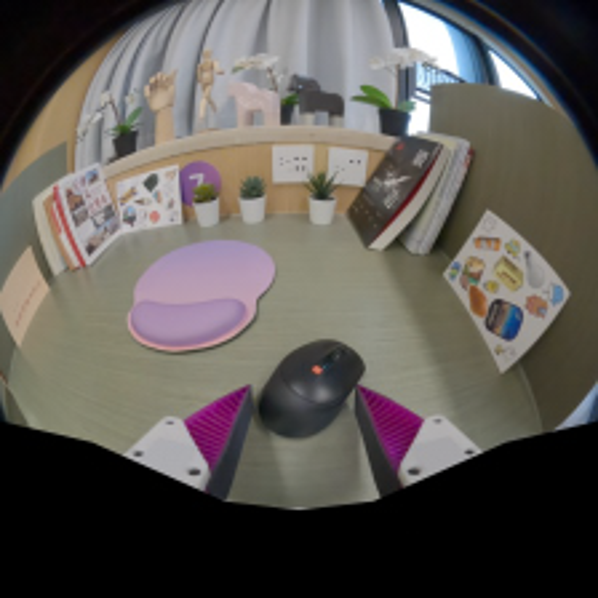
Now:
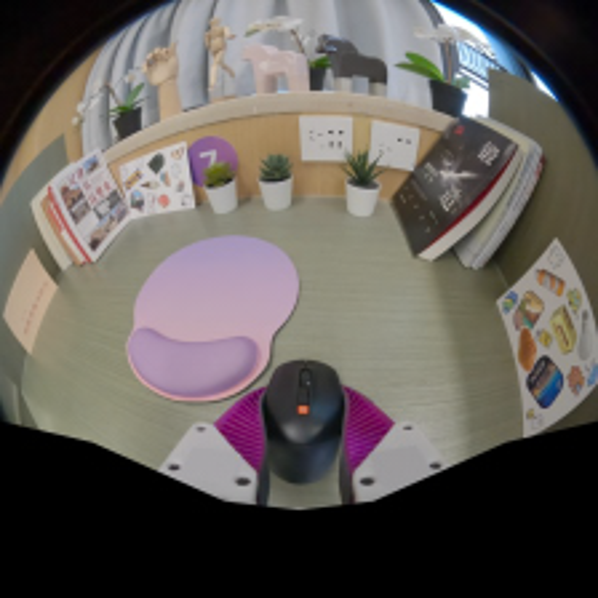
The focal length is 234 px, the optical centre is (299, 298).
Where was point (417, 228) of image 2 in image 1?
[368, 227]
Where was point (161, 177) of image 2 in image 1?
[154, 195]
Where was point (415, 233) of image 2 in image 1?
[366, 232]
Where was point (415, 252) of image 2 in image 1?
[366, 245]
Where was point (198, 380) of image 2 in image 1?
[196, 329]
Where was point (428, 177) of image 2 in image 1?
[375, 188]
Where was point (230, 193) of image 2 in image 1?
[214, 209]
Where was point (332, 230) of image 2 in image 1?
[298, 235]
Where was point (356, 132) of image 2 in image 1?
[316, 157]
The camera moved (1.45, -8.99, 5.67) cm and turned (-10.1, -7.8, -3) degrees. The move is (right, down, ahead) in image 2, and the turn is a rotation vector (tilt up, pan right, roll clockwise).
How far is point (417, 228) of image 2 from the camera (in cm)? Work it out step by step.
Match in image 1: (368, 227)
Lens distortion: too large to triangulate
Depth: about 31.3 cm
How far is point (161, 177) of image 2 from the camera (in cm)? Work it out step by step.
Match in image 1: (154, 195)
Lens distortion: too large to triangulate
Depth: about 38.5 cm
